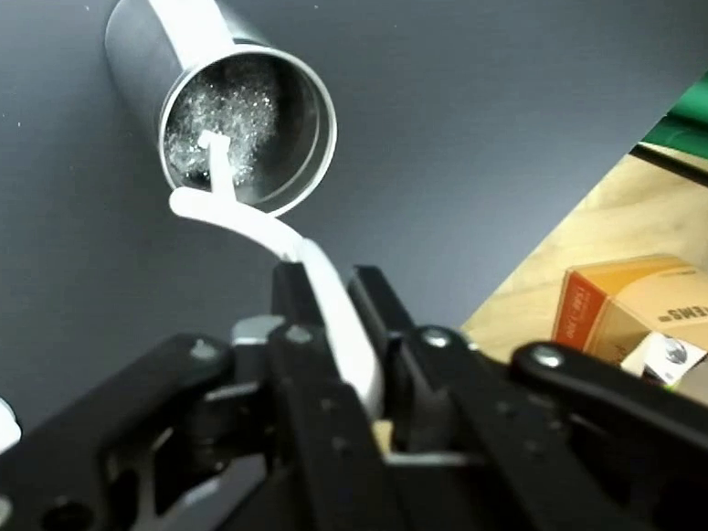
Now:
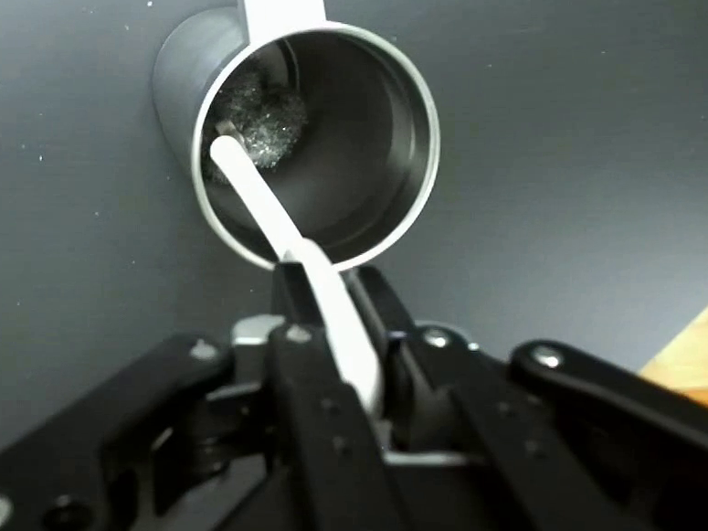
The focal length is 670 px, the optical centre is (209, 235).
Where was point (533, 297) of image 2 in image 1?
[433, 211]
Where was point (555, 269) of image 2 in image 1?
[450, 187]
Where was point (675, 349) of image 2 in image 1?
[571, 232]
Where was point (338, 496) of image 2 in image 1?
on the gripper
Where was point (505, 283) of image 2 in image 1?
[410, 202]
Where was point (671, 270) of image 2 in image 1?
[541, 182]
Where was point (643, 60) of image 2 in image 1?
[517, 13]
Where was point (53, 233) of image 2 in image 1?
[33, 187]
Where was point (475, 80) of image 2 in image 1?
[382, 37]
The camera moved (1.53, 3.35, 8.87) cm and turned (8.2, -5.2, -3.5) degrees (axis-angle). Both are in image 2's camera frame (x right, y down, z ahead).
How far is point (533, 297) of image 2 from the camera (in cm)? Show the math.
In image 1: (433, 211)
Lens distortion: small
With the camera's turn undone = (433, 211) rotated by (-8.2, 5.2, 3.5) degrees = (503, 324)
Disparity in x = 503 - 533 = -30 px
Pixels from centre = 503 - 209 = 294 px
Depth = (focal length * move right - pixels from centre * move ahead) / disparity = (670 * 1.53 - 294 * 8.87) / (-30) = (1025.1 - 2607.78) / (-30) = -1582.68 / (-30) = 52.8 cm
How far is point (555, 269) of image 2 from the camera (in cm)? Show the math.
In image 1: (450, 187)
Lens distortion: small
With the camera's turn undone = (450, 187) rotated by (-8.2, 5.2, 3.5) degrees = (521, 300)
Disparity in x = 521 - 555 = -34 px
Pixels from centre = 521 - 209 = 312 px
Depth = (focal length * move right - pixels from centre * move ahead) / disparity = (670 * 1.53 - 312 * 8.87) / (-34) = (1025.1 - 2767.44) / (-34) = -1742.34 / (-34) = 51.2 cm
